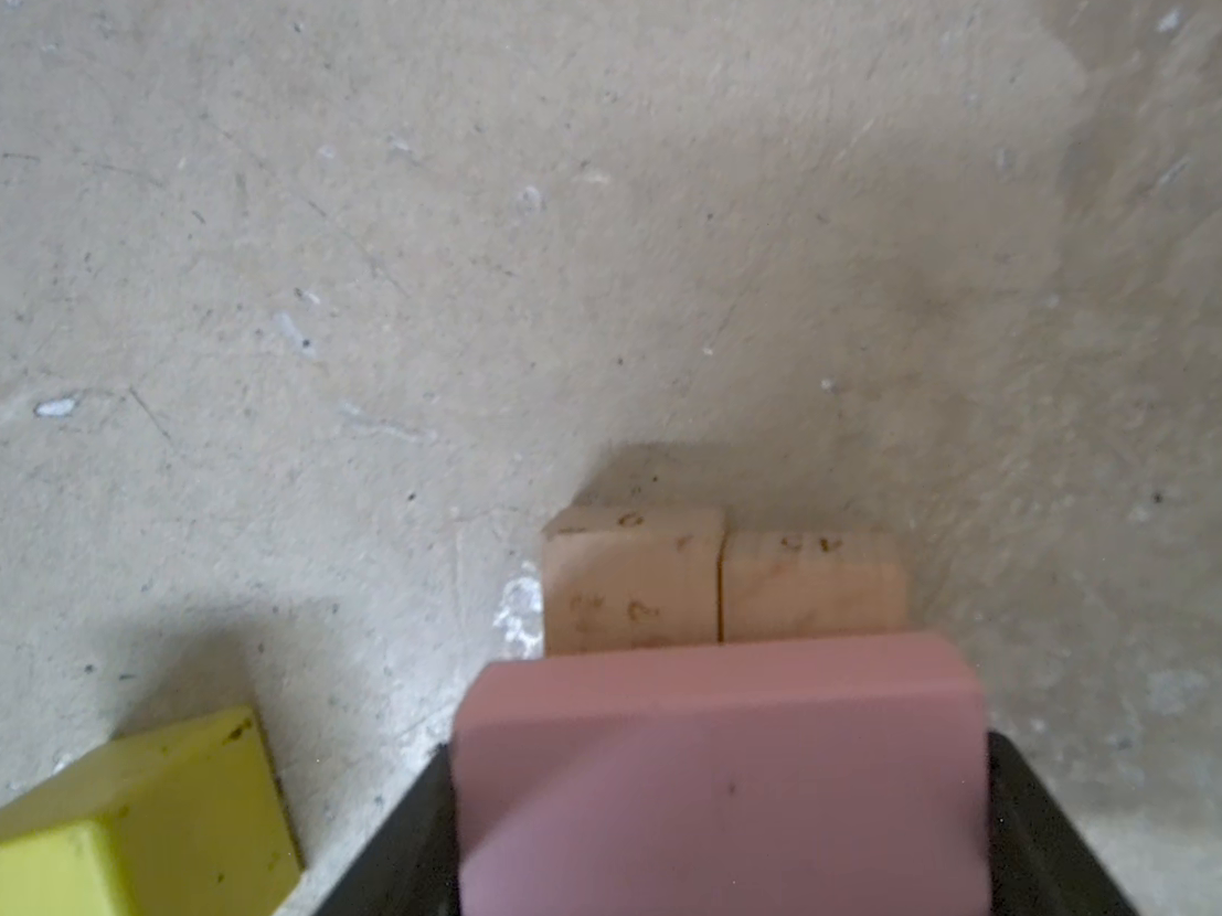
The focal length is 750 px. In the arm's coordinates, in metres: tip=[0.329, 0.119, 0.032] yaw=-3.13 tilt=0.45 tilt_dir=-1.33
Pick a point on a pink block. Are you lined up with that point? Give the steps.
Pink block: at (719, 806)
Spot straight below the gripper: (700, 790)
Offset right in the image ≈ 0.004 m
Offset up in the image ≈ 0.008 m, ignoring height (the point only appears below the landing spot because of the viewpoint)
Image right, in the arm's axes = (cos(yaw), sin(yaw)) = (cos(-3.13), sin(-3.13)) = (-1.000, -0.012)
Image up, in the arm's axes = (-sin(yaw), cos(yaw)) = (0.012, -1.000)
Move = offset right · image right + offset up · image up = 0.004 · (-1.000, -0.012) + 0.008 · (0.012, -1.000) = (-0.004, -0.008) m
Goal = tip + move = (0.329, 0.119) + (-0.004, -0.008) = (0.325, 0.111) m
Distance to move = √((-0.004)² + (-0.008)²) = 0.009 m
Lined up (within 0.02 m)? 0.009 < 0.02, so yes
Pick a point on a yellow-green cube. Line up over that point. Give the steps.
Yellow-green cube: at (112, 861)
Spot straight below the gripper: (700, 790)
Offset right in the image ≈ -0.075 m
Offset up in the image ≈ -0.009 m
Image right, in the arm's axes = (cos(yaw), sin(yaw)) = (cos(-3.13), sin(-3.13)) = (-1.000, -0.012)
Image up, in the arm's axes = (-sin(yaw), cos(yaw)) = (0.012, -1.000)
Move = offset right · image right + offset up · image up = -0.075 · (-1.000, -0.012) + (-0.009) · (0.012, -1.000) = (0.075, 0.010) m
Goal = tip + move = (0.329, 0.119) + (0.075, 0.010) = (0.404, 0.129) m
Distance to move = √(0.075² + 0.010²) = 0.076 m
Lined up before the move (within 0.02 m)? 0.076 ≥ 0.02, so no
